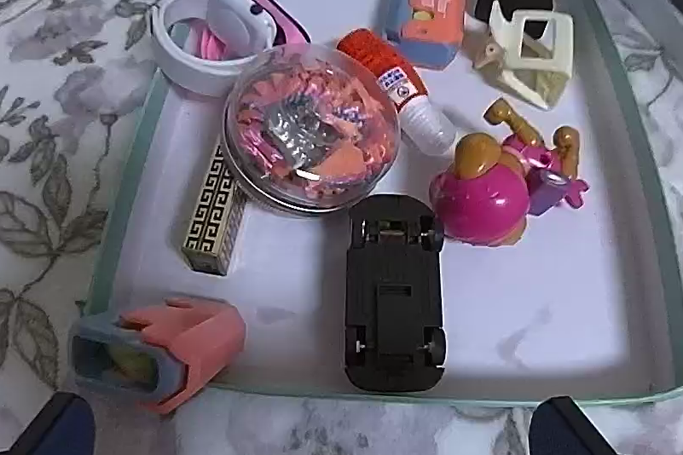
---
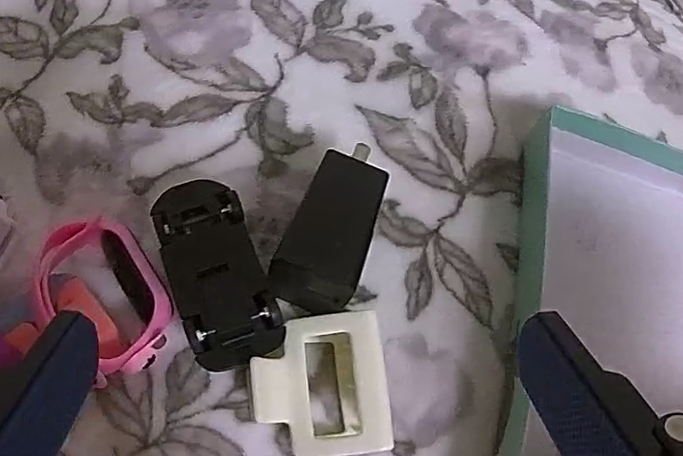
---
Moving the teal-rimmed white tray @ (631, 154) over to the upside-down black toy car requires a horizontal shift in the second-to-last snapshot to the left.
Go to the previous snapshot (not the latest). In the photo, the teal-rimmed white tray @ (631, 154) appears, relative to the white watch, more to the right.
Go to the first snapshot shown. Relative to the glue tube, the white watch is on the left in the image.
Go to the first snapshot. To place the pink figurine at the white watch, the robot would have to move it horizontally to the left in the image.
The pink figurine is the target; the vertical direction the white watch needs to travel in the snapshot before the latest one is down.
